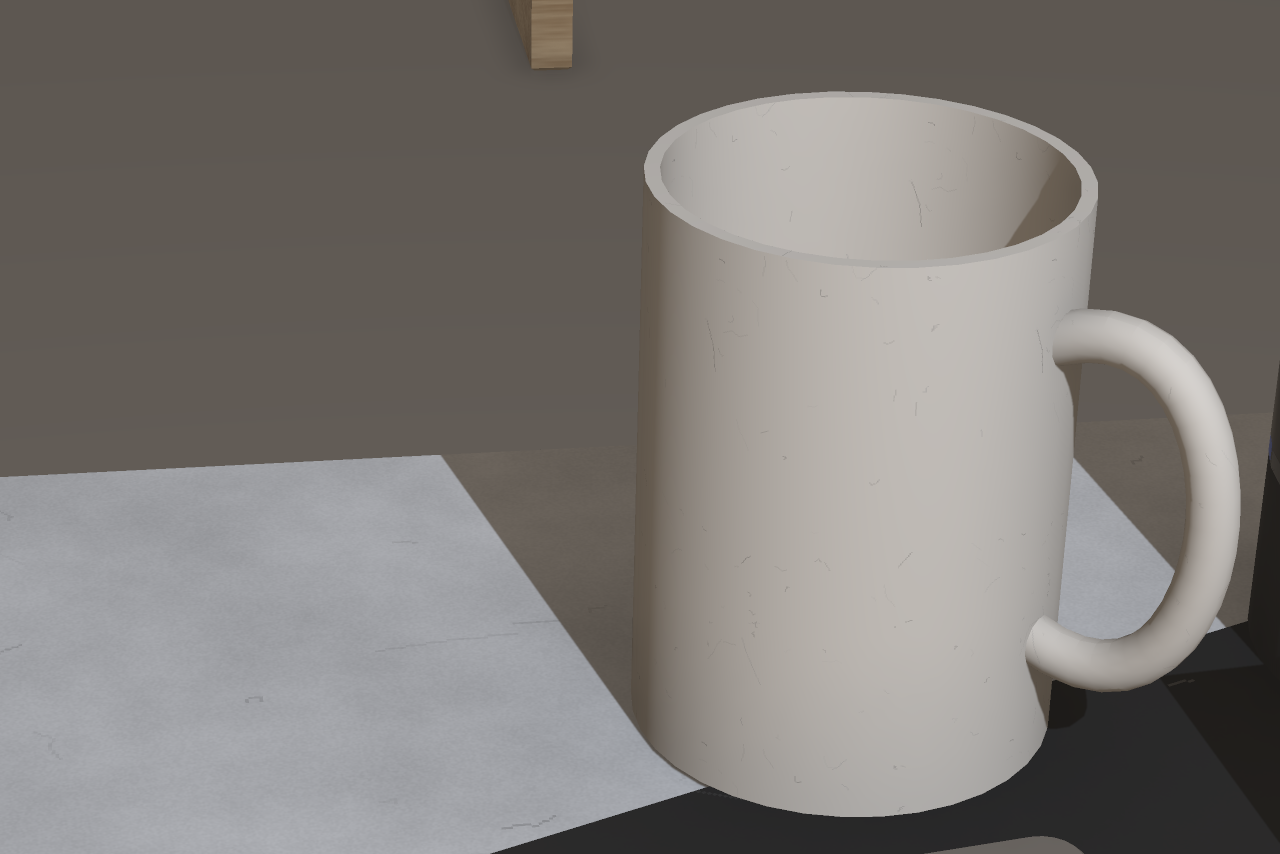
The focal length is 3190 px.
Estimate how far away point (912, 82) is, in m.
3.271
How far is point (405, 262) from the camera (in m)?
2.846
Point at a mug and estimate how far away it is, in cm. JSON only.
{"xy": [881, 451], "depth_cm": 56.8}
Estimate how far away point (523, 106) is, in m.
3.188
